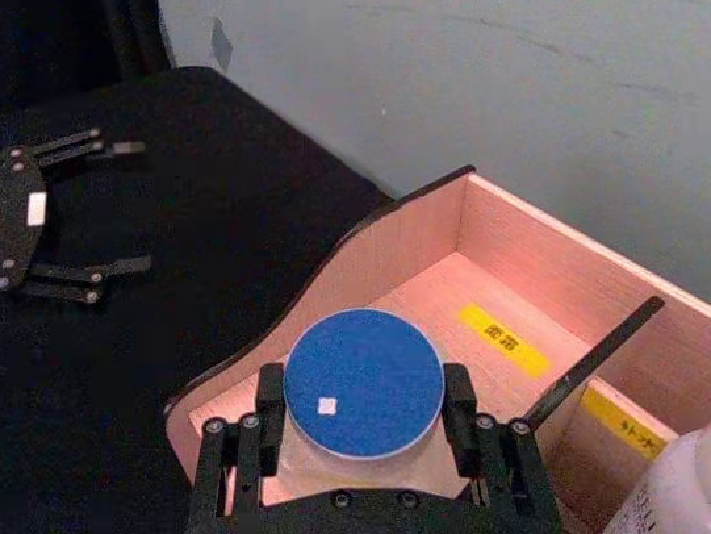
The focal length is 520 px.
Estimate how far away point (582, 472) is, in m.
0.210
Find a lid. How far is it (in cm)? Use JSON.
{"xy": [363, 383], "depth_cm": 14.9}
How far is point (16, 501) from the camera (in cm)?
28.4
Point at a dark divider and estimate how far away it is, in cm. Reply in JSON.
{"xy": [592, 357], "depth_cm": 18.8}
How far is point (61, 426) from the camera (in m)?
0.318
